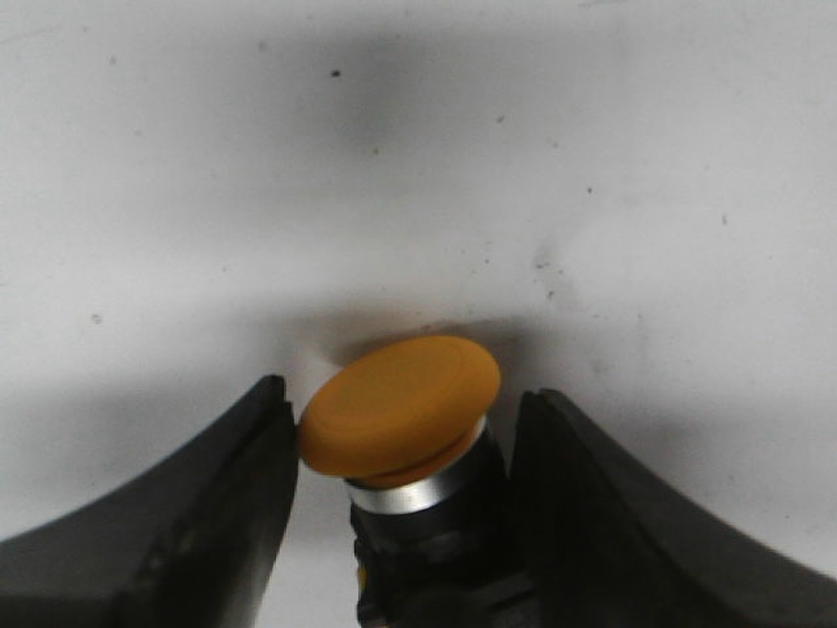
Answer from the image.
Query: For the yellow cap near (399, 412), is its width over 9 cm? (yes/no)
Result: no
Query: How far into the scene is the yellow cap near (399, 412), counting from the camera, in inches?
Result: Somewhere near 4.4 in.
